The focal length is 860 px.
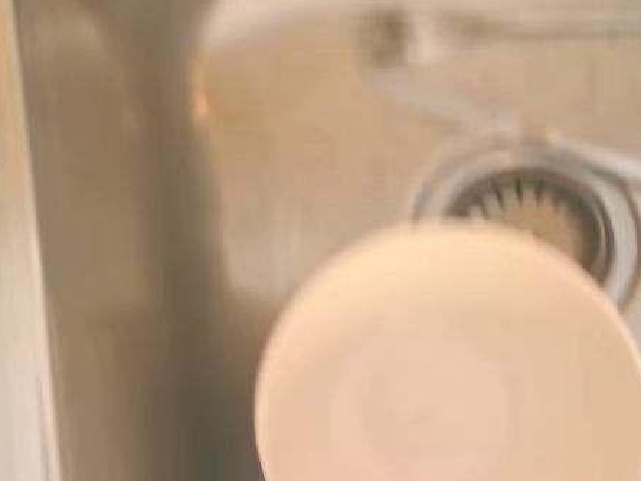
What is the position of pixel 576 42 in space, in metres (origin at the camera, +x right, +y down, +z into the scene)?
(0.132, -0.102, 0.448)

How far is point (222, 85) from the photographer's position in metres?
0.453

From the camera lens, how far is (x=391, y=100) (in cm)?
45.0

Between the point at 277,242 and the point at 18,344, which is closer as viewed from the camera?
the point at 18,344

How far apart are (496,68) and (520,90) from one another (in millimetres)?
17

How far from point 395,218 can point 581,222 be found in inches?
3.71

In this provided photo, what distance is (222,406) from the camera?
1.440 ft

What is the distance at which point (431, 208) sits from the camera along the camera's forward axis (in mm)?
444

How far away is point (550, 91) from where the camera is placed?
0.447 meters

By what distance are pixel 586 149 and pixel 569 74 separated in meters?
0.041

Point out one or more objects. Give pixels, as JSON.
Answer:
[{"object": "bowl", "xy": [453, 402]}]

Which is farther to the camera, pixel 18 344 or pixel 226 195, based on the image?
pixel 226 195

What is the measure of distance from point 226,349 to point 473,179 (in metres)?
0.154

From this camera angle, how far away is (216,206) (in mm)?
447

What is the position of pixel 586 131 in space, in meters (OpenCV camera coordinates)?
(0.137, -0.056, 0.444)

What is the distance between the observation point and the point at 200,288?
43.7cm

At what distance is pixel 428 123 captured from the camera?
0.448m
